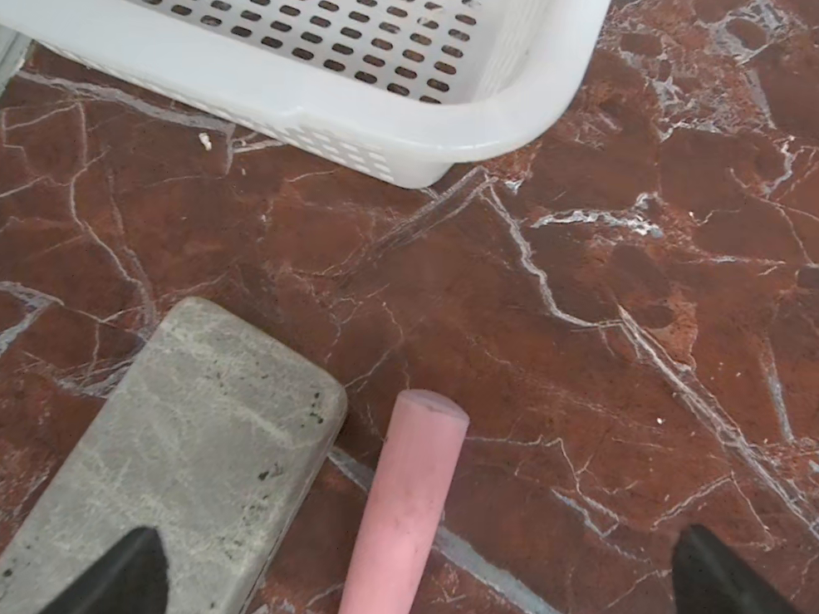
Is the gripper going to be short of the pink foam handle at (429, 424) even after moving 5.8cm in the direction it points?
yes
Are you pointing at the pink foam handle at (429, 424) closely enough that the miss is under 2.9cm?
no
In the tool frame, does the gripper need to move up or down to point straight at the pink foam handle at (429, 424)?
down
